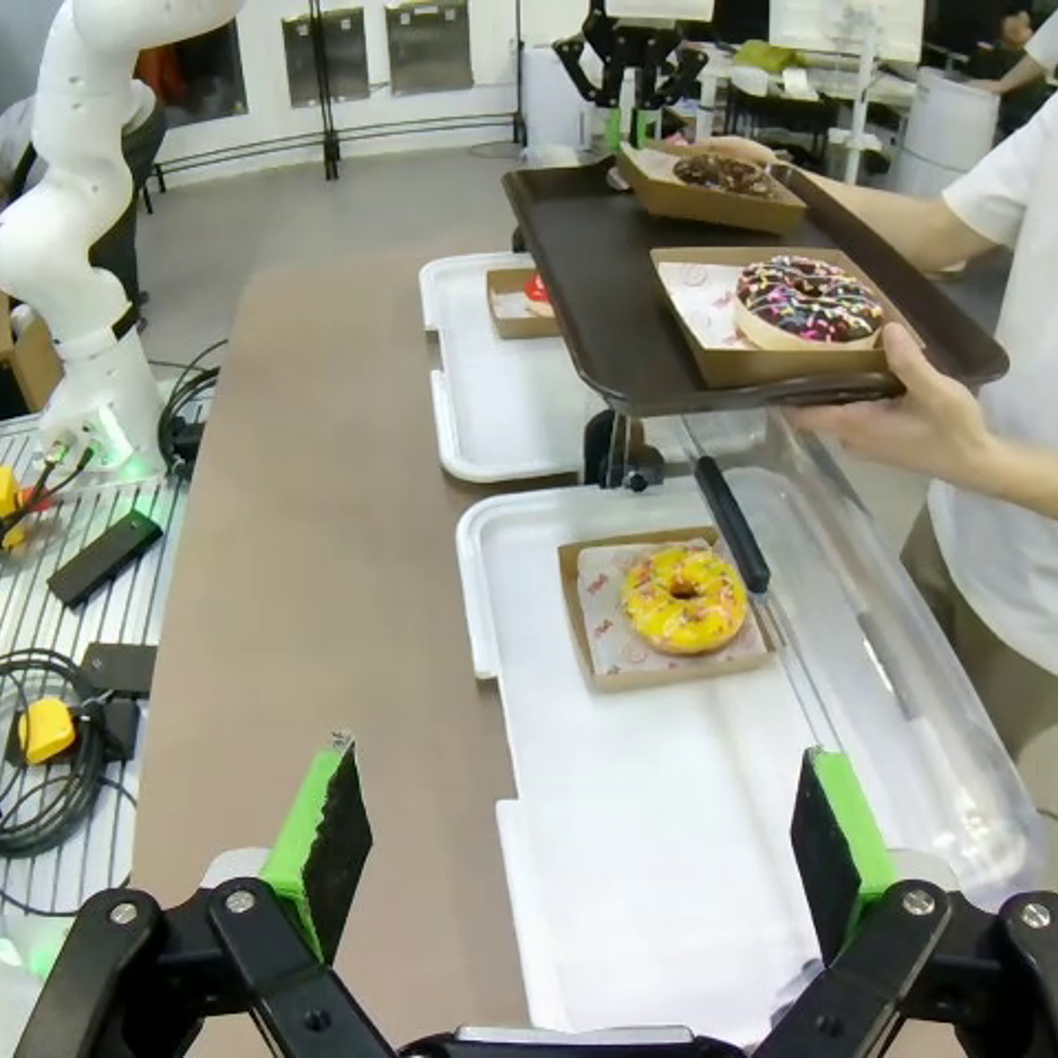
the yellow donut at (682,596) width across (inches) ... 4
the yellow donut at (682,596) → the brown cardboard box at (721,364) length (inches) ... 8
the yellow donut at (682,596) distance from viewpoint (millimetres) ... 595
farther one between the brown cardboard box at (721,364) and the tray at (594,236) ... tray
